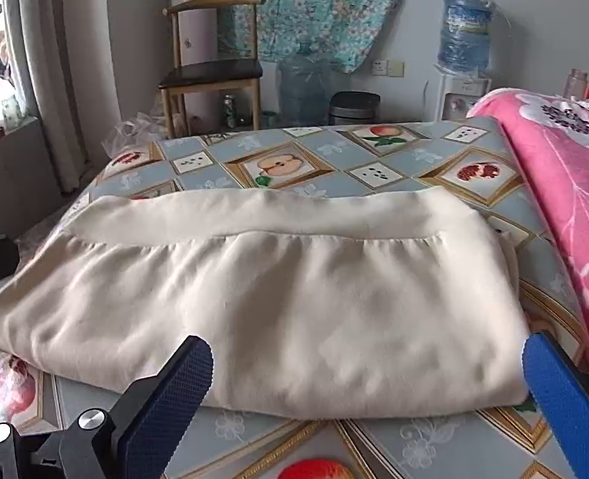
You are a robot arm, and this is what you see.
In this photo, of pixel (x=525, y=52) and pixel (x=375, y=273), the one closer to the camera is pixel (x=375, y=273).
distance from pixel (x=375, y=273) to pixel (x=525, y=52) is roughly 6.6 feet
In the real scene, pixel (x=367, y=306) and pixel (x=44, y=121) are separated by 5.3 feet, point to point.
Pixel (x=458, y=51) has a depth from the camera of 5.1 feet.
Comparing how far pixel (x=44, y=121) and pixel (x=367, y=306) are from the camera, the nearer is pixel (x=367, y=306).
